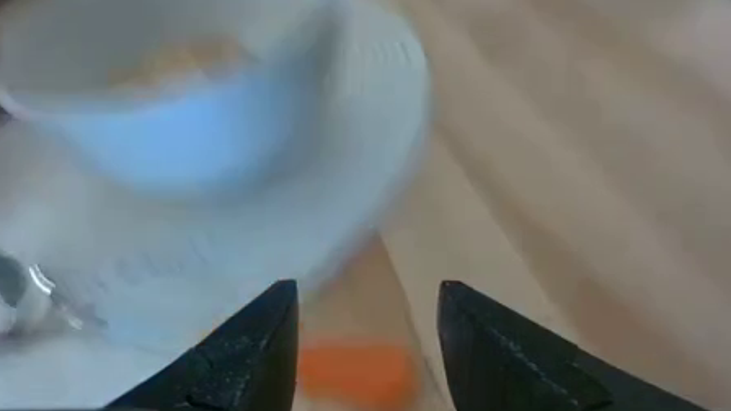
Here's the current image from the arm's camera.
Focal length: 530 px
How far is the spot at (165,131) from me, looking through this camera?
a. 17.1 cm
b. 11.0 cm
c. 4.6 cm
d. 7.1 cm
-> a
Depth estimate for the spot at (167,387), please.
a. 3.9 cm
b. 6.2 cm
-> b
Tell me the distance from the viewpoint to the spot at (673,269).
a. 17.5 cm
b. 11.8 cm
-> a
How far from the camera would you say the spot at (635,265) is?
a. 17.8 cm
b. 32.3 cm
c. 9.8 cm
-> a
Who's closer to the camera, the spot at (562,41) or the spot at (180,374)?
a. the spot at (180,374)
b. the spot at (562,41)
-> a
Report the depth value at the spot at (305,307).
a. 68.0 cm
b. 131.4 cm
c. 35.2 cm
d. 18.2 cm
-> d
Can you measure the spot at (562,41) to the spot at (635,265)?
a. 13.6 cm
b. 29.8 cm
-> a
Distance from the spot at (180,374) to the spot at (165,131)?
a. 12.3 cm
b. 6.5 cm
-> a
